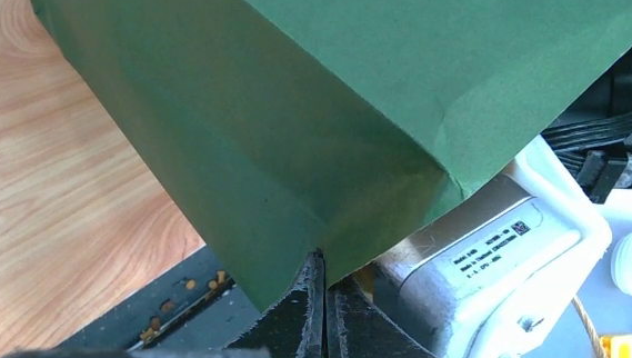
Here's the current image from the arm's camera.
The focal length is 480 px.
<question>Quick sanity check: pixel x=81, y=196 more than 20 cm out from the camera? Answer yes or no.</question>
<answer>yes</answer>
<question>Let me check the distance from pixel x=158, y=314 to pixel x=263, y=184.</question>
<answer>23.5 cm</answer>
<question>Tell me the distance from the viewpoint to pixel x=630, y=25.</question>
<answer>9.7 cm</answer>
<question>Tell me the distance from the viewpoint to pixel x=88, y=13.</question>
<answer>20.2 cm</answer>
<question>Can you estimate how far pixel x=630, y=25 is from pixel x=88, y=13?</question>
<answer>19.3 cm</answer>
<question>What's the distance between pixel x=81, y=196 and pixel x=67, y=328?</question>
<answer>8.1 cm</answer>
